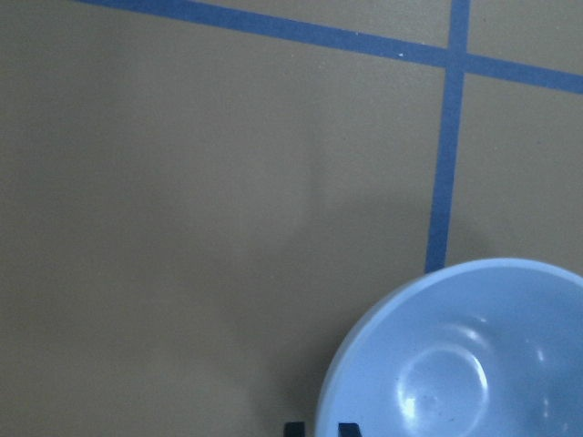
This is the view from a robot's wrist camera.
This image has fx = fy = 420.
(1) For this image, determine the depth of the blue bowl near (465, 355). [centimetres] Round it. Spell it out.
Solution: twenty centimetres
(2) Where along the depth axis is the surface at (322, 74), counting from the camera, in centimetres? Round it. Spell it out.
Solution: twenty centimetres
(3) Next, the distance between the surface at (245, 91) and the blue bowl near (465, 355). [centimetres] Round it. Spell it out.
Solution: sixteen centimetres
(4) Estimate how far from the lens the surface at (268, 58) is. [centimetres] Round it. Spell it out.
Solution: twenty centimetres
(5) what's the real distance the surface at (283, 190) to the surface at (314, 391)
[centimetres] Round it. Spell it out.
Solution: nine centimetres
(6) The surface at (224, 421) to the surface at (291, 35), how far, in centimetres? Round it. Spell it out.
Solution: eighteen centimetres
